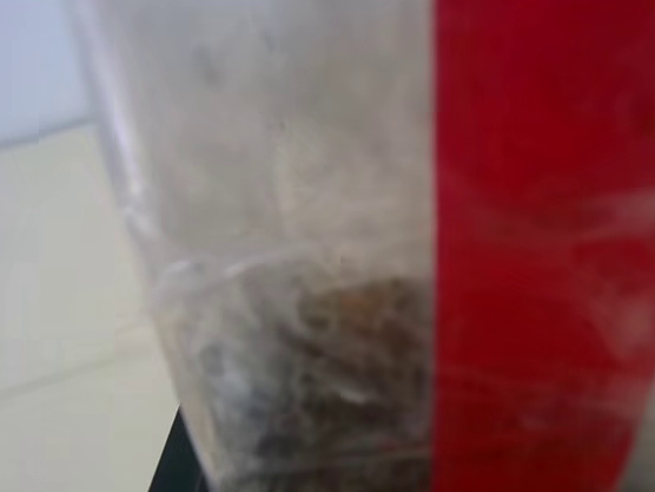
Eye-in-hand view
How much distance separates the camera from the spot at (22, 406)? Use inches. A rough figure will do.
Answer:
Around 8 inches.
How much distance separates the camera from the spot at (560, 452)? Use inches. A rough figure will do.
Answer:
Around 3 inches.
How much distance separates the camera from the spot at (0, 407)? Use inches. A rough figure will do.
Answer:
Around 8 inches.
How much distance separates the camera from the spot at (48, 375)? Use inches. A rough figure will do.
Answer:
Around 9 inches.
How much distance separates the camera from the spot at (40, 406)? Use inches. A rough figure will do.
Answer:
Around 8 inches.
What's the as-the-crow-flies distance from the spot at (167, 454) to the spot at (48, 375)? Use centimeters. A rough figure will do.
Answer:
Roughly 19 centimeters in a straight line.
